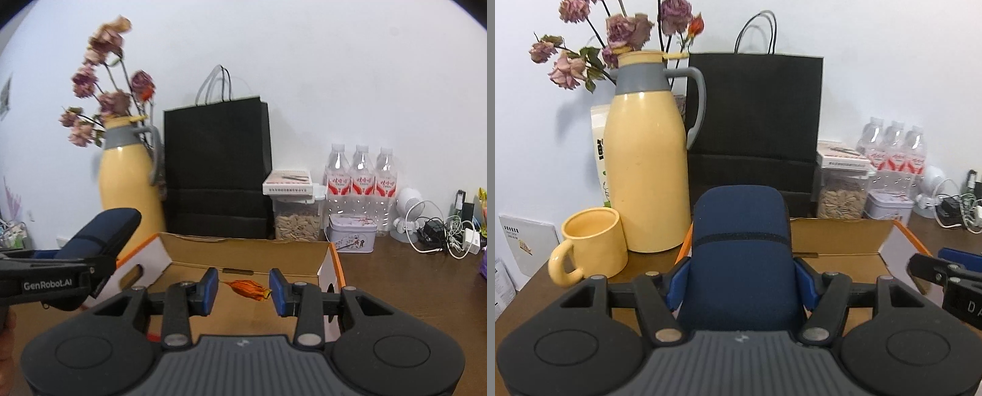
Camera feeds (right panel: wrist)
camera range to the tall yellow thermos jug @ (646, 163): 34.0 cm.
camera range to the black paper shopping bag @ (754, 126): 45.5 cm.
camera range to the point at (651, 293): 8.2 cm.
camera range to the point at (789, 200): 49.2 cm.
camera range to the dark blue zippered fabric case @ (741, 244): 12.7 cm.
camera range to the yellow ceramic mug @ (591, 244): 29.4 cm.
